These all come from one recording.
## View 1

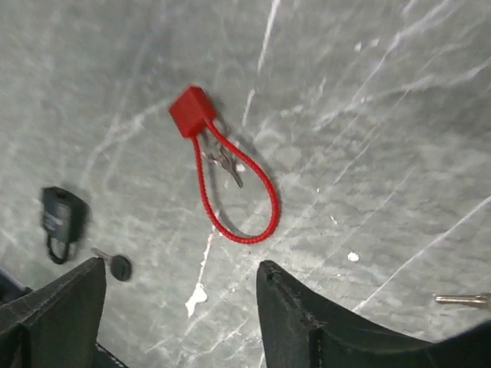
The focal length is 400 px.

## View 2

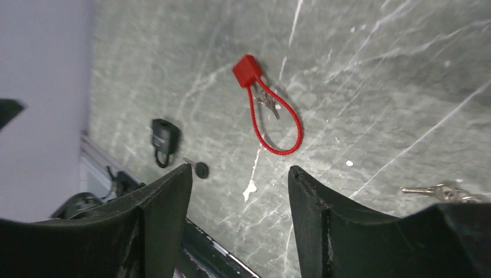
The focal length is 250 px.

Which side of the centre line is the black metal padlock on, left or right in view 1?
Left
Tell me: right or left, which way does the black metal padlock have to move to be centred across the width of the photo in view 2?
Right
